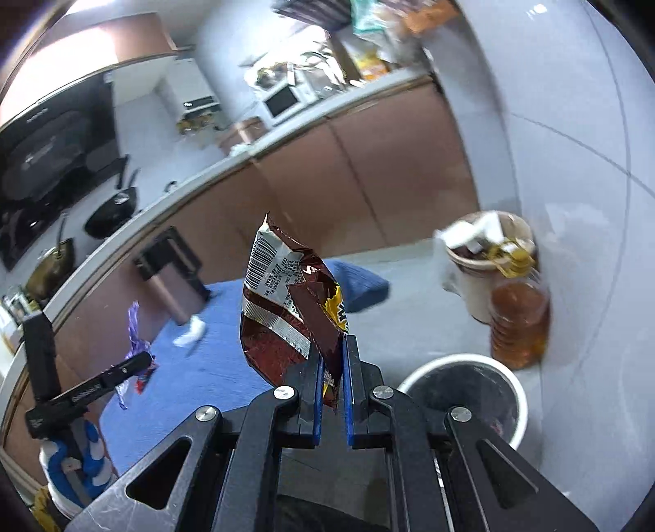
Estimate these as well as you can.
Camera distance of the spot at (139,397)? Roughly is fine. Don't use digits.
Forty-two centimetres

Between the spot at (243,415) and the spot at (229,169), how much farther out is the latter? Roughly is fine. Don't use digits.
Ninety-one centimetres

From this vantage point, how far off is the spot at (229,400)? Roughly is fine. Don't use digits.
Thirty-one centimetres

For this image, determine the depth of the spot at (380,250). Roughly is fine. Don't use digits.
One hundred twenty centimetres

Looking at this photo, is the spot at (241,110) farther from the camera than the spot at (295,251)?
Yes

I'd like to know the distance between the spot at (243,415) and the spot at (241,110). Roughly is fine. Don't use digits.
One hundred ninety-six centimetres

